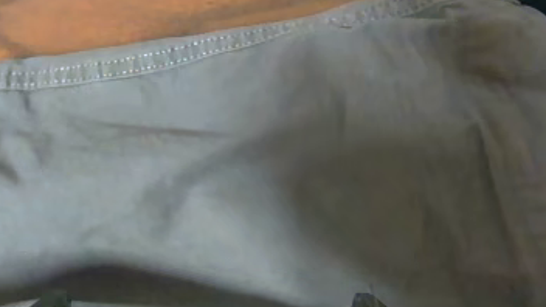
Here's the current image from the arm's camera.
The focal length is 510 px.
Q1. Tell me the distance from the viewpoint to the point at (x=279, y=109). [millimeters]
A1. 242

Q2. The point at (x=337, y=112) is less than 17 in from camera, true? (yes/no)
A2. Yes.

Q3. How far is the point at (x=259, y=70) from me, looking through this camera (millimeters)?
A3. 249

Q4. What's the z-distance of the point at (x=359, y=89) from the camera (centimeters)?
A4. 24.6

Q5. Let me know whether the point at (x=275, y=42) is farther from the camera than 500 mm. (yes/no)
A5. No.

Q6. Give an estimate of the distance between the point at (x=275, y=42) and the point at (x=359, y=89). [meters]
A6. 0.048

